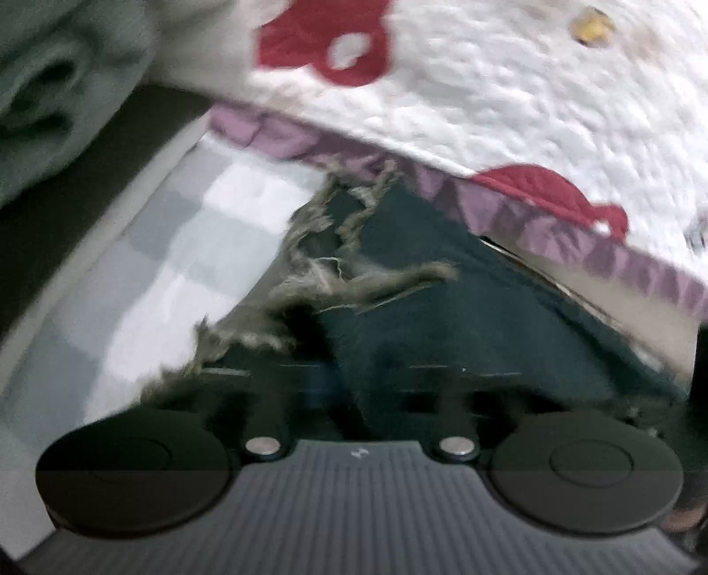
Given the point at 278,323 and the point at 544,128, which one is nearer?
the point at 278,323

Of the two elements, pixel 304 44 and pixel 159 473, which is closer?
pixel 159 473

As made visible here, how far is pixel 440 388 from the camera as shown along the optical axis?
0.270ft

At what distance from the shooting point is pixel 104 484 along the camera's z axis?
0.134 feet

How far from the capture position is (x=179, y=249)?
17.7 cm

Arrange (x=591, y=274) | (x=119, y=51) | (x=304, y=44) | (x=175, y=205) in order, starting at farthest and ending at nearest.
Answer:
1. (x=591, y=274)
2. (x=304, y=44)
3. (x=175, y=205)
4. (x=119, y=51)

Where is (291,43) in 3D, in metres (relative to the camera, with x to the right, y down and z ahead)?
(-0.057, -0.209, 0.239)

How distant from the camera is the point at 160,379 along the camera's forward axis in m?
0.128

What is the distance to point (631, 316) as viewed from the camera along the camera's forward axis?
1.131 feet

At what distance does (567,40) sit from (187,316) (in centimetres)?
34.5

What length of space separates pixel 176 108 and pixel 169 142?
24mm

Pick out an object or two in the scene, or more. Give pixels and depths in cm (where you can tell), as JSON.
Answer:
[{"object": "grey checked sheet", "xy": [177, 248], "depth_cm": 17.7}, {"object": "frayed hem", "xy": [310, 283]}, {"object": "dark denim garment", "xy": [465, 310]}]

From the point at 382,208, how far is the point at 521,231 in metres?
0.156

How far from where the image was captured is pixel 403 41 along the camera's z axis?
0.224 m

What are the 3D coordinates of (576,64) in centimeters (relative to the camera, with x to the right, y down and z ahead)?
(18.9, -18.5, 19.5)

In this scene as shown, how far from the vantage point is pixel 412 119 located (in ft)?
0.867

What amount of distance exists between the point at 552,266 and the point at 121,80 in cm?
39.3

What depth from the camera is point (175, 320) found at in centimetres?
15.0
